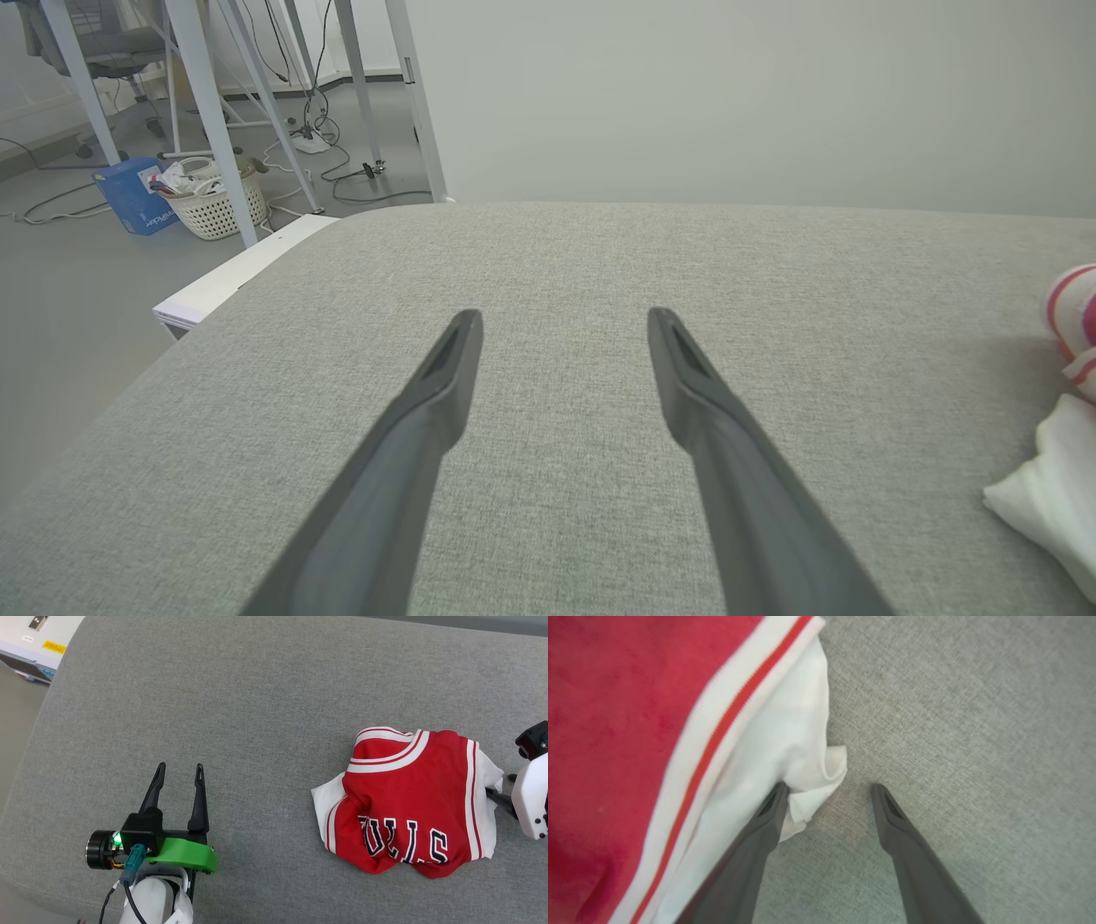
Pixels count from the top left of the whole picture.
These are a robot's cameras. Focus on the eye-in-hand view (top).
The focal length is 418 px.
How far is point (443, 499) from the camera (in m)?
0.176
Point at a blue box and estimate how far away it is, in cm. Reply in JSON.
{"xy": [133, 198], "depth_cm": 119.7}
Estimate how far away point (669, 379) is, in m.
0.086
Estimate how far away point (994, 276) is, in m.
0.261
